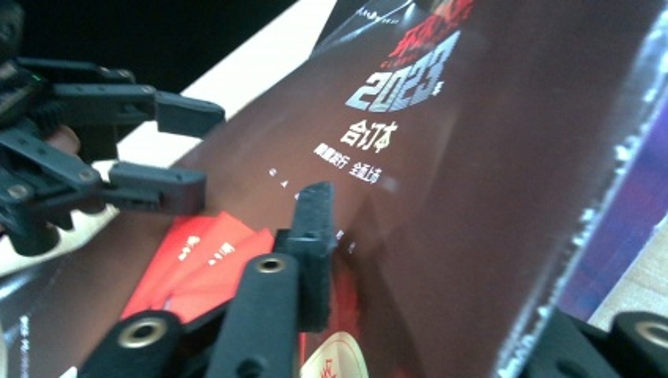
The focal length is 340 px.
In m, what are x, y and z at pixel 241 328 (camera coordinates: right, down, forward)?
(-0.014, 0.022, 0.054)

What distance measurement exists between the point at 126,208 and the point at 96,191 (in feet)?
0.046

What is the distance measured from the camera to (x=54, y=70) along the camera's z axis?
0.193 meters

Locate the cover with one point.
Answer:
(441, 158)

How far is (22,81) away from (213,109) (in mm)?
93

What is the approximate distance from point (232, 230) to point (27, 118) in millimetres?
127

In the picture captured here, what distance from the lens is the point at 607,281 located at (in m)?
0.102

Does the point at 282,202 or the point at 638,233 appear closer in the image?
the point at 638,233

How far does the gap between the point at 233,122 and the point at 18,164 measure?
0.350 ft

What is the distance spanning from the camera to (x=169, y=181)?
0.148m

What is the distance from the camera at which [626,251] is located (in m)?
0.105

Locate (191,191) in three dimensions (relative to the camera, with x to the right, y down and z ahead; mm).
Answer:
(-66, 1, 160)

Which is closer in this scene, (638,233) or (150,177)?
(638,233)

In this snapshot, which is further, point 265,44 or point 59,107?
point 265,44

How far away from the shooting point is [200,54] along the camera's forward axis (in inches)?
46.26

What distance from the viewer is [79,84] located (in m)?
0.194

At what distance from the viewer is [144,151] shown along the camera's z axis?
31.4 centimetres

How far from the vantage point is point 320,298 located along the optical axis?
0.081 meters
